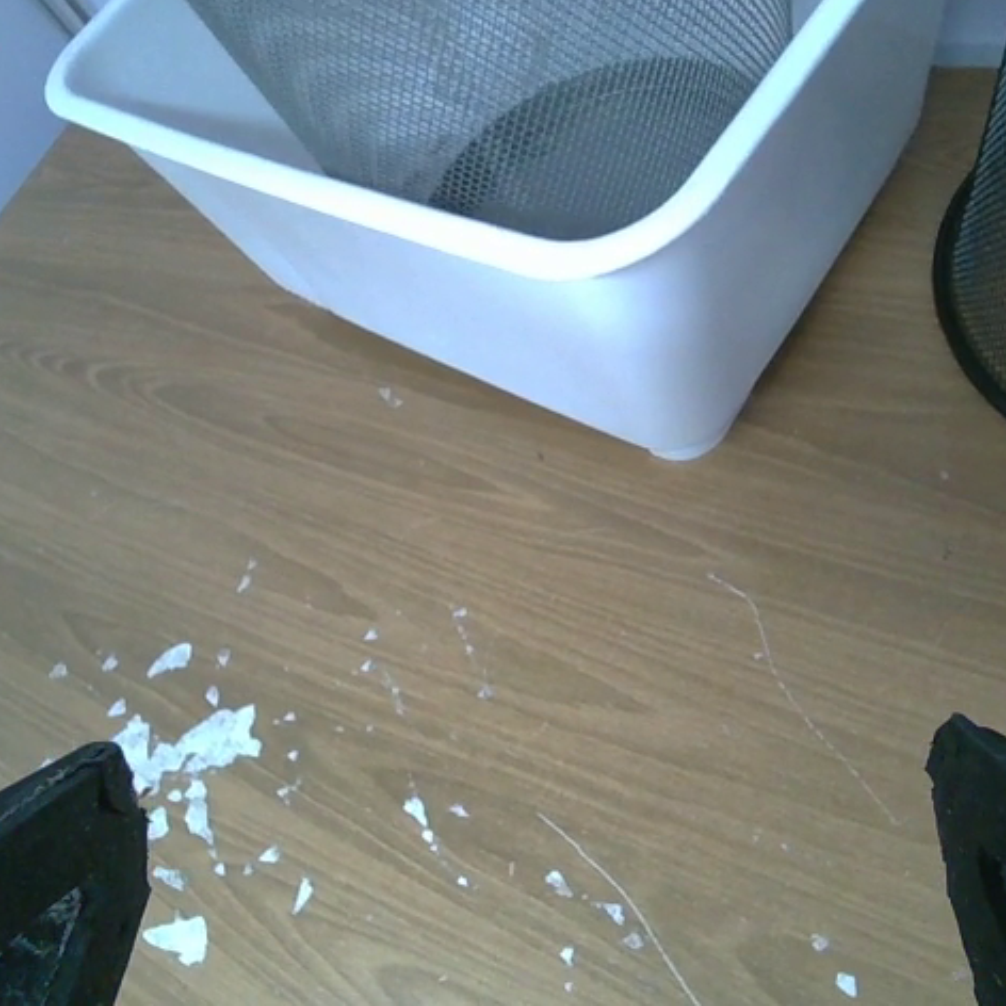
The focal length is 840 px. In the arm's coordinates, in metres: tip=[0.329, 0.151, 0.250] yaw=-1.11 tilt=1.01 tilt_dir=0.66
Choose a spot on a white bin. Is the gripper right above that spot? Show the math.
White bin: at (642, 333)
Spot straight below the gripper: (745, 910)
Offset right in the picture ≈ 0.001 m
Offset up in the picture ≈ 0.161 m
Picture right, in the arm's axes = (cos(yaw), sin(yaw)) = (cos(-1.11), sin(-1.11)) = (0.445, -0.896)
Picture up, in the arm's axes = (-sin(yaw), cos(yaw)) = (0.896, 0.445)
Move = offset right · picture right + offset up · picture up = 0.001 · (0.445, -0.896) + 0.161 · (0.896, 0.445) = (0.145, 0.071) m
New position = tip + move = (0.329, 0.151) + (0.145, 0.071) = (0.474, 0.222) m
Distance to move = √(0.145² + 0.071²) = 0.161 m
Lined up (within 0.02 m)? 0.161 ≥ 0.02, so no
